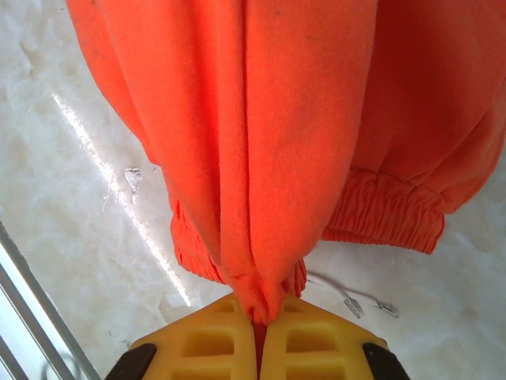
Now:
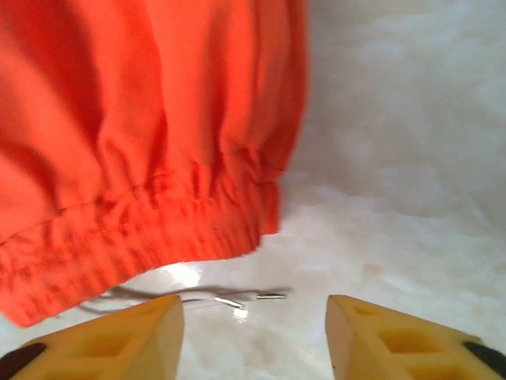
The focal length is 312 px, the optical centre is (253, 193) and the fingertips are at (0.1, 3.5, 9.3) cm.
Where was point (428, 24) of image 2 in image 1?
out of view
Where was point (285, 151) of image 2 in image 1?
[467, 197]
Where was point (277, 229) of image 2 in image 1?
[431, 250]
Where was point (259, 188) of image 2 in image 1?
[436, 216]
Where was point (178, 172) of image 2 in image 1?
[397, 179]
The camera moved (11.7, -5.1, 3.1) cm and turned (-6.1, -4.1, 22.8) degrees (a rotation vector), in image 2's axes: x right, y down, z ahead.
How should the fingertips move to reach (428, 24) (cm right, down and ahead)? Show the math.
Same point in image 1: out of view, so can't triangulate
Depth ≈ 15.8 cm
Right of the camera = (x - centre x) · depth / focal length = (428 - 253) · 15.8 / 312 = 8.9 cm
Down from the camera = (y - centre y) · depth / focal length = (24 - 193) · 15.8 / 312 = -8.6 cm
From the fingertips = (right, down, depth) - fingertips = (8.9, -8.6, 15.8) - (0.1, 3.5, 9.3) = (8.8, -12.1, 6.5) cm
Between the fingers? no
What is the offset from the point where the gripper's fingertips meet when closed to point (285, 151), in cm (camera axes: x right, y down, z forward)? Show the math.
Same point in image 1: (467, 197)
Lens distortion: small
Corrected for the turn = (467, 197) rotated by (6.1, 4.1, -22.8) degrees = (482, 70)
Parallax in x = 482 - 285 = 197 px
Pixels from centre = 482 - 253 = 229 px
Depth = (focal length · move right - pixels from centre · move ahead) / parallax = (312 · 11.7 - 229 · 3.1) / 197 = (3650.4 - 709.9) / 197 = 2940.5 / 197 = 14.9 cm
Right of the camera = (x - centre x) · depth / focal length = (285 - 253) · 14.9 / 312 = 1.5 cm
Down from the camera = (y - centre y) · depth / focal length = (151 - 193) · 14.9 / 312 = -2.0 cm
From the fingertips = (right, down, depth) - fingertips = (1.5, -2.0, 14.9) - (0.1, 3.5, 9.3) = (1.4, -5.5, 5.6) cm
Between the fingers? no
